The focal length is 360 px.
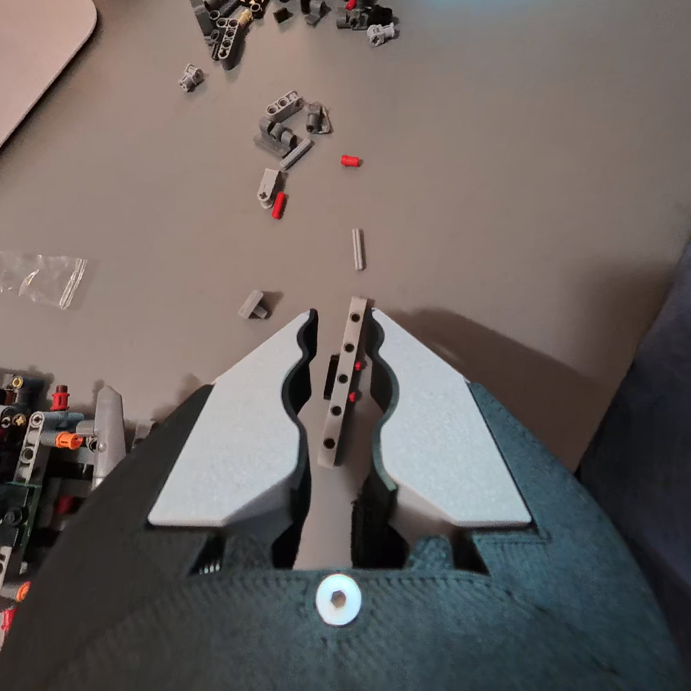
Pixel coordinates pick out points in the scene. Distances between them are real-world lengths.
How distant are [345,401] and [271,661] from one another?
14.1 centimetres

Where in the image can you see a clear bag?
(19, 274)

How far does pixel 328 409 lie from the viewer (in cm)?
18.4

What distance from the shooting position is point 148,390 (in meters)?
0.19

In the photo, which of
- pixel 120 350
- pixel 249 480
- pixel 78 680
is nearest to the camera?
pixel 78 680

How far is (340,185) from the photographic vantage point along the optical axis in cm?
21.1

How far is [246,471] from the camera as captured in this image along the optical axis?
0.233 feet

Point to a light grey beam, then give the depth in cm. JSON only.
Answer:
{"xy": [344, 381], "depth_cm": 18.4}

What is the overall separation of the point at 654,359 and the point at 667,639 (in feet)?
0.50

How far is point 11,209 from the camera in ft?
0.74

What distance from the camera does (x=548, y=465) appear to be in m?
0.07

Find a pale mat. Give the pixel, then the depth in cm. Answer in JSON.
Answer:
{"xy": [28, 60], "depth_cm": 24.8}

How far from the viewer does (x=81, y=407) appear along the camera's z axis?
19.5 cm

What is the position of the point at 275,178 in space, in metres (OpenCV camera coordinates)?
(-0.040, -0.096, 0.207)

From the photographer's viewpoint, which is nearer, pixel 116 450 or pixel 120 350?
pixel 116 450

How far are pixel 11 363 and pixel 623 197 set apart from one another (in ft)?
1.15

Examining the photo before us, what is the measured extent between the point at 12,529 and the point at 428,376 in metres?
0.18

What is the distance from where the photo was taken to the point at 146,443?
0.08 m

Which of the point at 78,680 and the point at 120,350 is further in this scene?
the point at 120,350

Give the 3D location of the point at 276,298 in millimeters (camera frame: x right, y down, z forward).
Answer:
(-38, -26, 199)
